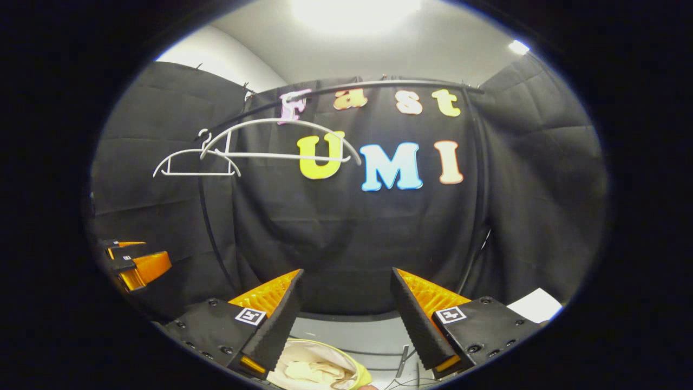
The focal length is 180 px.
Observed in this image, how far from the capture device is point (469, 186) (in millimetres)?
867

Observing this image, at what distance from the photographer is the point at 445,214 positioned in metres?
0.90

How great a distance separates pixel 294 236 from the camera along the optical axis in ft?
3.04

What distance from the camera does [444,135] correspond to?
0.90m

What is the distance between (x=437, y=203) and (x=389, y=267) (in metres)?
0.51

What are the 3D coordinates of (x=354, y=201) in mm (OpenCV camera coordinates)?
(36, 13, 940)

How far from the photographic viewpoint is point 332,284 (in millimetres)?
921

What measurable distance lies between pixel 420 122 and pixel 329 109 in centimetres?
60.1

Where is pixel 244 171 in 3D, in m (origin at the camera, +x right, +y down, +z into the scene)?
(-0.658, -0.200, 0.946)

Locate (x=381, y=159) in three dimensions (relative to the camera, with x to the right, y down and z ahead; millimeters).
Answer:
(192, -257, 951)

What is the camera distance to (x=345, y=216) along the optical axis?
938 millimetres

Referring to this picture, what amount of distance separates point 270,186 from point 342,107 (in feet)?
2.42

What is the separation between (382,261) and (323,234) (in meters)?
0.38

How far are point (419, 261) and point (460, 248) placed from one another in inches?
11.64

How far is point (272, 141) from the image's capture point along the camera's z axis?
3.376ft

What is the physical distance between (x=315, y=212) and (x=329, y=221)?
0.10 metres

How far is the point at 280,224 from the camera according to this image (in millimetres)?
931

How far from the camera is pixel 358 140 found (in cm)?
97.4
